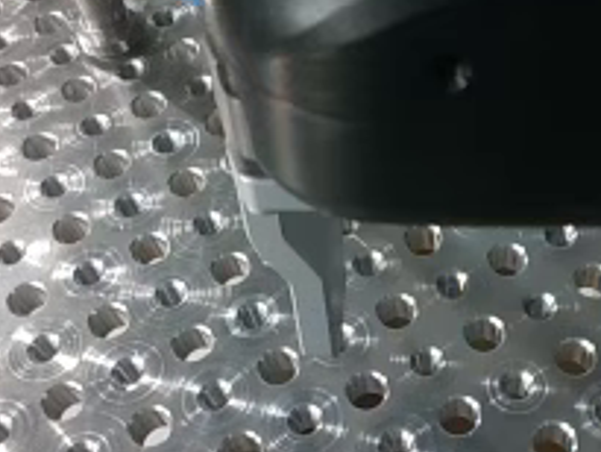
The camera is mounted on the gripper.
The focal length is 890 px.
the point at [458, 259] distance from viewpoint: 20.0cm
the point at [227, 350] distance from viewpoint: 19.5cm
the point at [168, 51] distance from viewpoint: 25.1cm
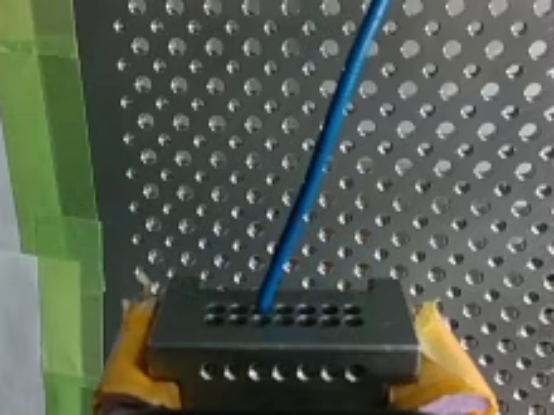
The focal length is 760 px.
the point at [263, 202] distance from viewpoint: 41.6cm
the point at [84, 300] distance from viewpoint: 45.6cm
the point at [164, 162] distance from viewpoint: 41.8cm
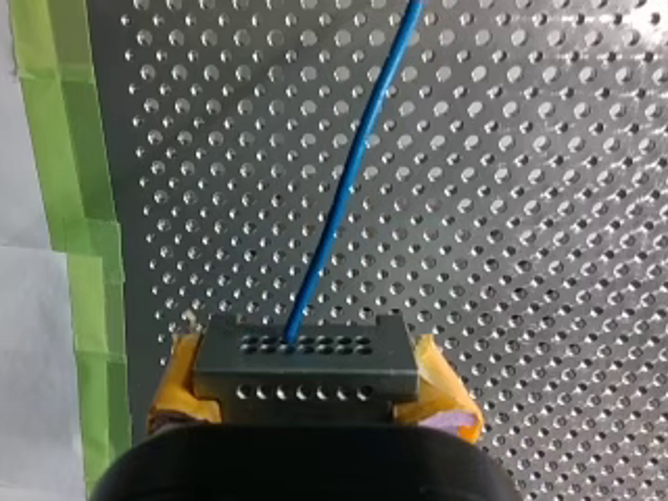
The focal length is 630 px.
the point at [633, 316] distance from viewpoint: 42.6cm
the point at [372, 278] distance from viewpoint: 42.7cm
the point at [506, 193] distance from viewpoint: 40.0cm
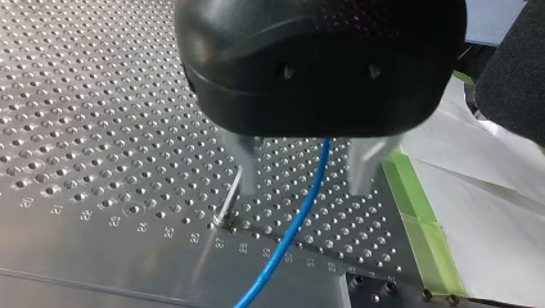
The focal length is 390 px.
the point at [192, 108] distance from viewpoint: 42.6cm
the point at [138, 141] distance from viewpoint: 35.9cm
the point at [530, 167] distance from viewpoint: 68.5cm
